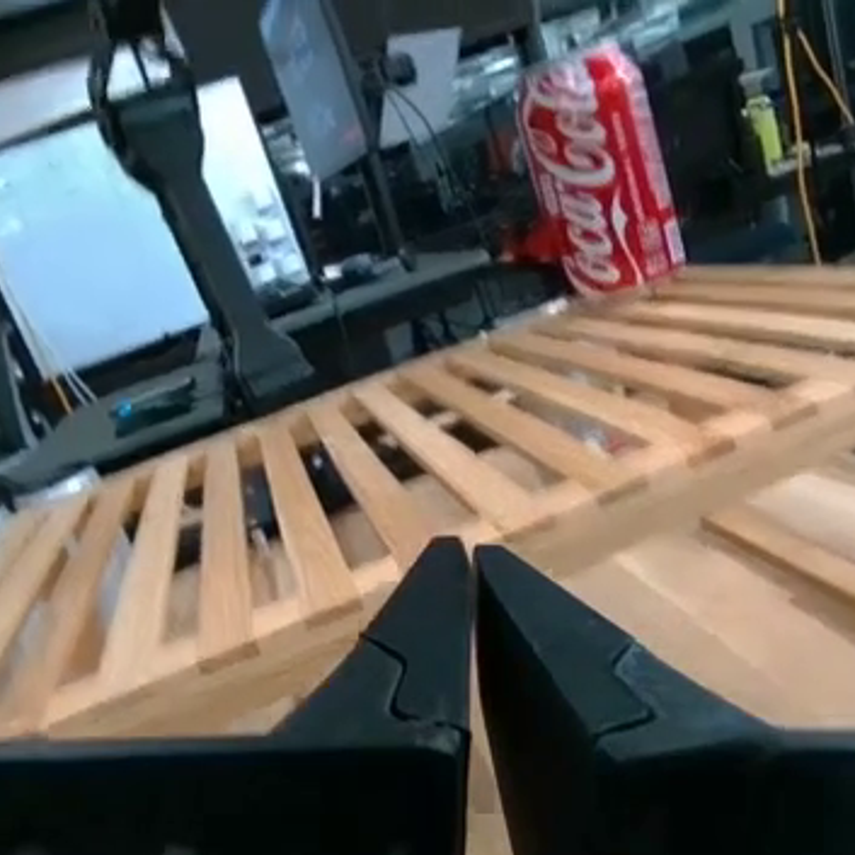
### Where's the red aluminium cola can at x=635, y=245 relative to the claw, left or right?
right

### Find the distance between the red aluminium cola can and the camera. [cm]
38.4

